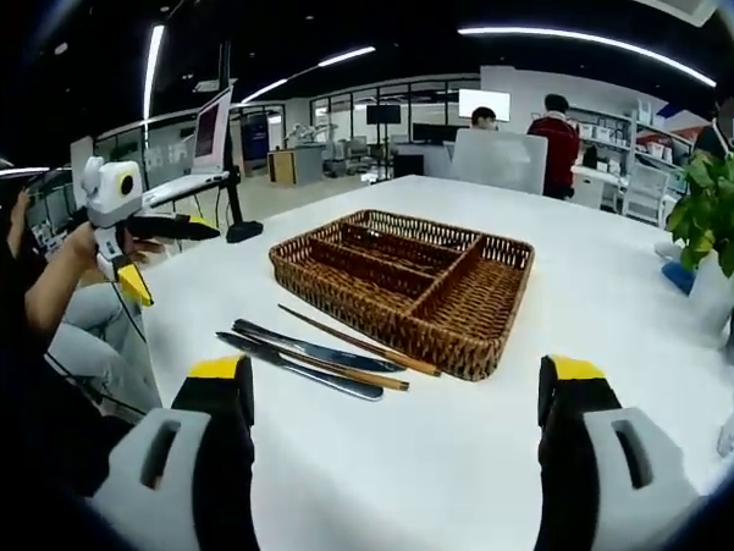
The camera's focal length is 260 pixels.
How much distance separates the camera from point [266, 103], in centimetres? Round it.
494 centimetres, roughly.

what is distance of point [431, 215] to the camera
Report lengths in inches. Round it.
Point [431, 215] sits about 27 inches away.

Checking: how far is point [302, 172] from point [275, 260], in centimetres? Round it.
Close to 450 centimetres.

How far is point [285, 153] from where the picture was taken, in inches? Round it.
It's about 166 inches away.

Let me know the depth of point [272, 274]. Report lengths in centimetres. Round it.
Maybe 44 centimetres.

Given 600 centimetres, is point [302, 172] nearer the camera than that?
yes

